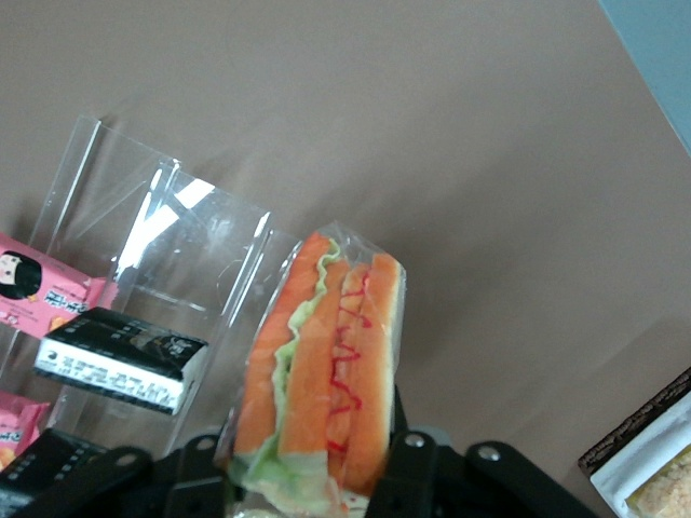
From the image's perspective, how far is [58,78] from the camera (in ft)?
1.044

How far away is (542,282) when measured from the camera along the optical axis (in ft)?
1.239

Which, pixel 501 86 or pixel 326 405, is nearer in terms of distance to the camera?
pixel 326 405

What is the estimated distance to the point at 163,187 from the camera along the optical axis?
1.105 feet

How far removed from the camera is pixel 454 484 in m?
0.097

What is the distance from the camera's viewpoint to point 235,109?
33.3cm

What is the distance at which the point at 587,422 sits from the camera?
404 mm

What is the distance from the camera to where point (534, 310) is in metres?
0.381

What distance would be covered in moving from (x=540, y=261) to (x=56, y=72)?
0.428m

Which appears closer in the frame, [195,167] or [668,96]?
[195,167]

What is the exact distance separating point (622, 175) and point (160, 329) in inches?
15.57

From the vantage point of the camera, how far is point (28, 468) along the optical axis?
0.231m

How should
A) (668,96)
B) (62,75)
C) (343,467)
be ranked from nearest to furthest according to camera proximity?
(343,467), (62,75), (668,96)

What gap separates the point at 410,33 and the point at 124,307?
0.326 metres

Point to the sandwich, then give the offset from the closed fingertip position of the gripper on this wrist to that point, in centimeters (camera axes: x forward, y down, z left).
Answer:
(325,357), offset (-2.1, -2.2, -0.2)

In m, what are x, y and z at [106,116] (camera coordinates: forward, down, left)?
(0.325, -0.113, 0.192)

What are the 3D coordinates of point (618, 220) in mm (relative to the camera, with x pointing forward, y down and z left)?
(374, -35, -243)

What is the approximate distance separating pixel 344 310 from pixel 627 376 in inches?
14.94
